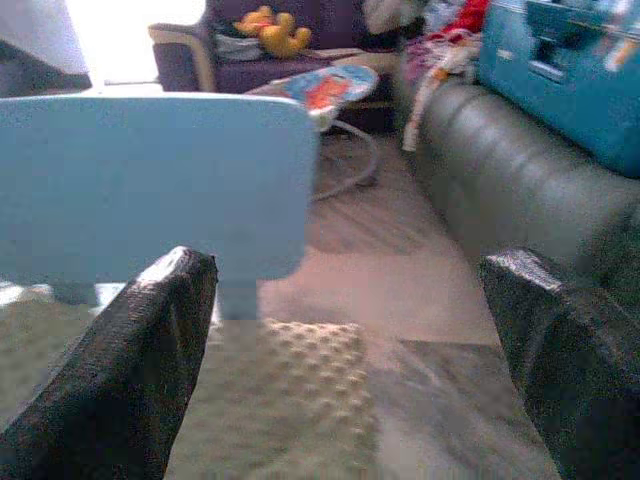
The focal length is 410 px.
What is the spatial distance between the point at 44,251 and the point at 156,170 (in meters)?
0.151

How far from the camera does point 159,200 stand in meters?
0.392

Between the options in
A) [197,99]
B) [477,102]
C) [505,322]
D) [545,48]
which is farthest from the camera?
[477,102]

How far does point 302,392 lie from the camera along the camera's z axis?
372 millimetres

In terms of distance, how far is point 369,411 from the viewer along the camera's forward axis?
0.366m

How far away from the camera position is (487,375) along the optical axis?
847 millimetres

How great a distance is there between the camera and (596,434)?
6.5 centimetres

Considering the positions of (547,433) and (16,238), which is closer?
(547,433)

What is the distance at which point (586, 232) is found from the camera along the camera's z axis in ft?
1.958

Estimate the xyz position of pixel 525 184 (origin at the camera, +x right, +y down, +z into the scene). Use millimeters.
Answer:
(364, -92, 731)

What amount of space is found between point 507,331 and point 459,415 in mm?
797

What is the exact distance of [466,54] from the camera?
1079mm

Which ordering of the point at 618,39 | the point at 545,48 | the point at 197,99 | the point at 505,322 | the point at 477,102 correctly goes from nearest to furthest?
the point at 505,322
the point at 197,99
the point at 618,39
the point at 545,48
the point at 477,102

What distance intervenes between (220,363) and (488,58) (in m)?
0.925

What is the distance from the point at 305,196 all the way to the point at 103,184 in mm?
191

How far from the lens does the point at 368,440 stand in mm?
344

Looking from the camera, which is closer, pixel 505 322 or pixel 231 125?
pixel 505 322

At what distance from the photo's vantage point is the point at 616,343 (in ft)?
0.206

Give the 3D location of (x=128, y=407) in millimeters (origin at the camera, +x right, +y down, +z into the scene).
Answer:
(-29, 25, 60)

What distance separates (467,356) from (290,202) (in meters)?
0.661

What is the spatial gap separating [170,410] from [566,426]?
0.070 m

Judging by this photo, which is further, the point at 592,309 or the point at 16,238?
the point at 16,238

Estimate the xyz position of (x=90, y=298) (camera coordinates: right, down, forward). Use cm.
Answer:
(-24.9, 6.7, 43.9)
